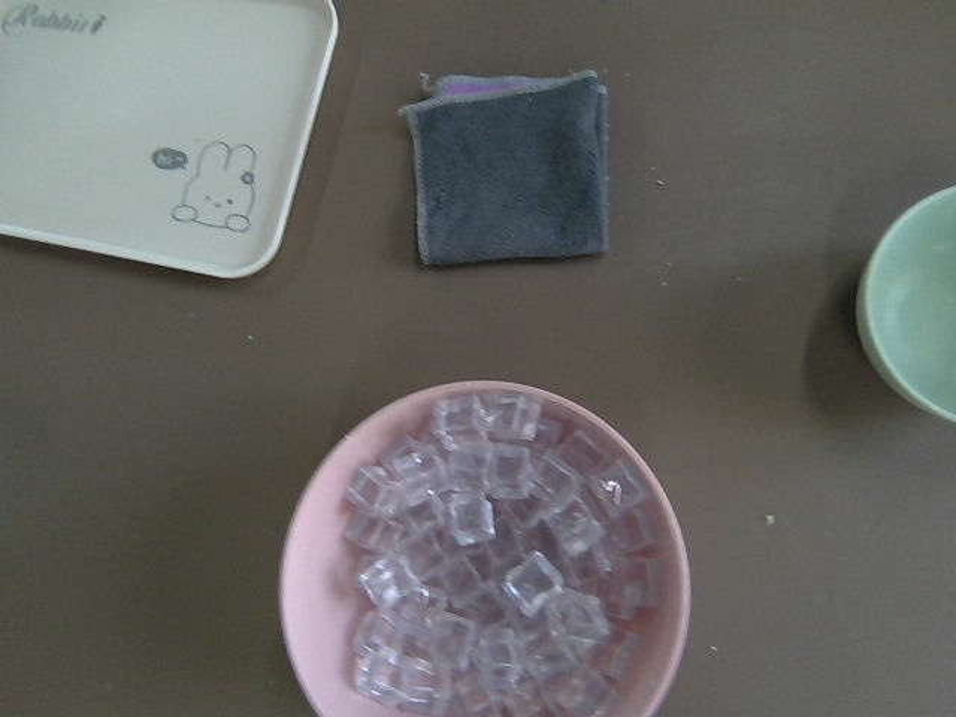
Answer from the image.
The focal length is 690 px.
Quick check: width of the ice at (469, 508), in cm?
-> 2.3 cm.
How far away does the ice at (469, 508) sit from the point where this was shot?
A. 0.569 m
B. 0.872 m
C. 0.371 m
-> C. 0.371 m
